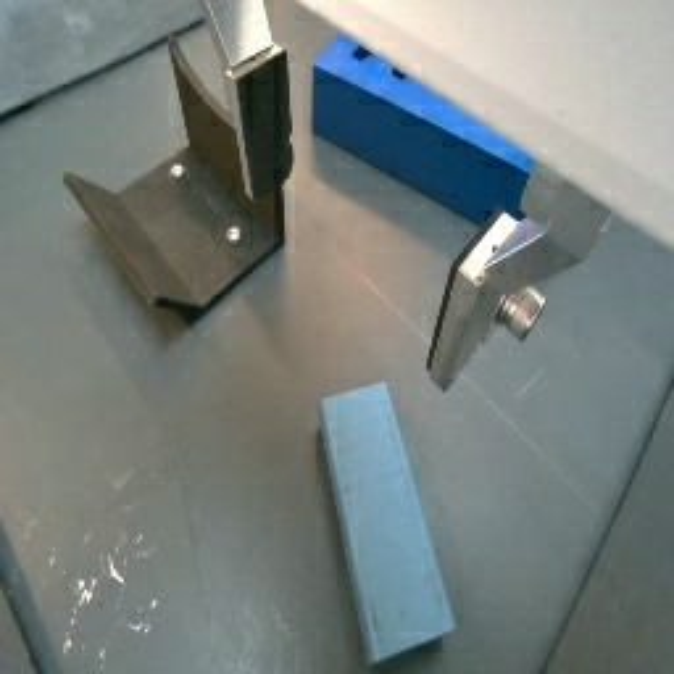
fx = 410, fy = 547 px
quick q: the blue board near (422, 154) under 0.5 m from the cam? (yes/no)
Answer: yes
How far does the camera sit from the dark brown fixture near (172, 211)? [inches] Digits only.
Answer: 13
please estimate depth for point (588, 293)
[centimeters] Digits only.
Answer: 31
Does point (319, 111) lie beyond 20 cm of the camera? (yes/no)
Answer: yes
